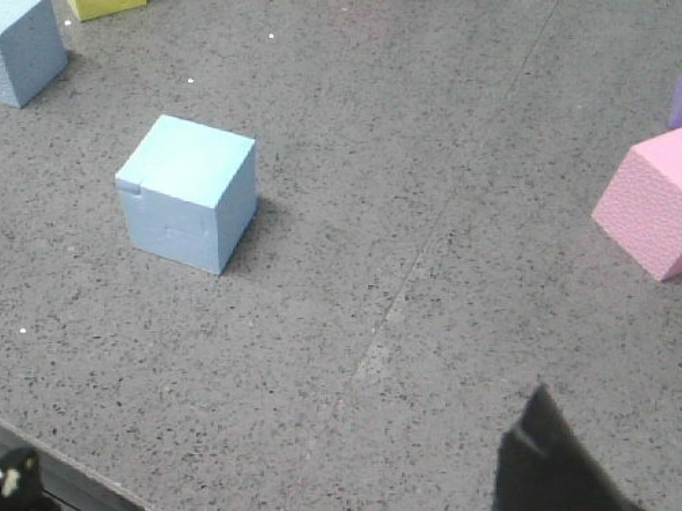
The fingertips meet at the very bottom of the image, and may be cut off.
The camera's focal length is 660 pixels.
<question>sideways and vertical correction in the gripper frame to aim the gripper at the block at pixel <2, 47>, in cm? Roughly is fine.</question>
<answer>18 centimeters to the left, then 8 centimeters up</answer>
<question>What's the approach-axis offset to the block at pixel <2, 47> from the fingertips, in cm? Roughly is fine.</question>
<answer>38 centimeters</answer>
